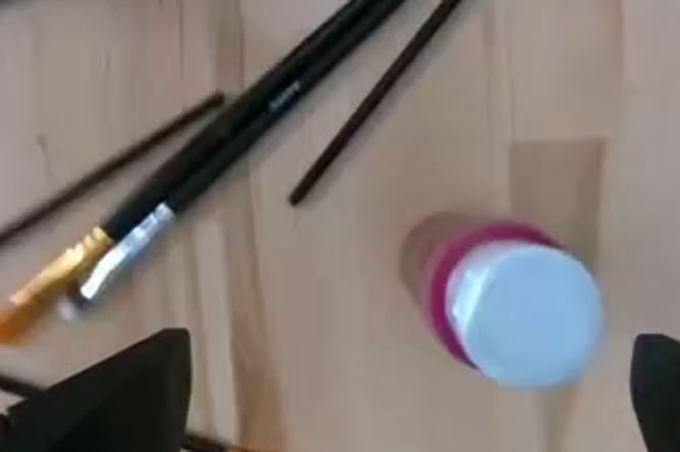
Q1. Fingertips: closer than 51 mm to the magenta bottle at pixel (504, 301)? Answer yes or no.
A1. yes

